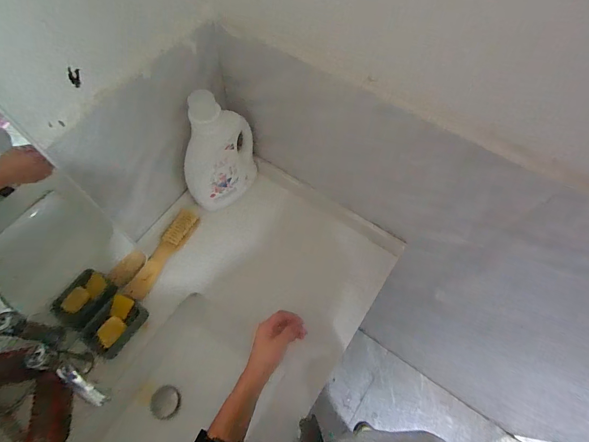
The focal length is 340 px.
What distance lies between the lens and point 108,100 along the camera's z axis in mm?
505

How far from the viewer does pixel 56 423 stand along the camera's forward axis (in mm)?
603

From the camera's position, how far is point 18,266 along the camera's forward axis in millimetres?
845

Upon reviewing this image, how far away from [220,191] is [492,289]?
97.3cm

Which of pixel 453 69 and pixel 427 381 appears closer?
pixel 453 69

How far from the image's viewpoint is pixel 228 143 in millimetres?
672

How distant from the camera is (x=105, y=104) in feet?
1.652

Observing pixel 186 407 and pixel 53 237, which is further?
pixel 53 237

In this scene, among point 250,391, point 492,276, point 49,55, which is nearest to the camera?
point 49,55

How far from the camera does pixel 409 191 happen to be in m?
0.648

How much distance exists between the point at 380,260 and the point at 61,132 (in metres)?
0.661

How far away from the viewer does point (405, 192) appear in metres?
0.659

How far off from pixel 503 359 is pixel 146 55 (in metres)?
1.333

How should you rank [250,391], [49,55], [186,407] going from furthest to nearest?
[186,407]
[250,391]
[49,55]

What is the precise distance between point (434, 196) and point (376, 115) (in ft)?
0.623

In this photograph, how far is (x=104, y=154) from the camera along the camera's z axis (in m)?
0.543

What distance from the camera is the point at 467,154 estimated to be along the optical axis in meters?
0.518

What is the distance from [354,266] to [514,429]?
91.5 centimetres

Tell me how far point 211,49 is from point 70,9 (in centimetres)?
24.0

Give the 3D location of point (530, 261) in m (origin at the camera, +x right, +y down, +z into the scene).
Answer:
(0.722, 0.124, 1.068)

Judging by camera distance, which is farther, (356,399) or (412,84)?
(356,399)

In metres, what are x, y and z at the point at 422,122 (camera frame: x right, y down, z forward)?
(0.191, -0.147, 0.514)

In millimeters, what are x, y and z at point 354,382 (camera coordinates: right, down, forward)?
(232, 637, 1341)
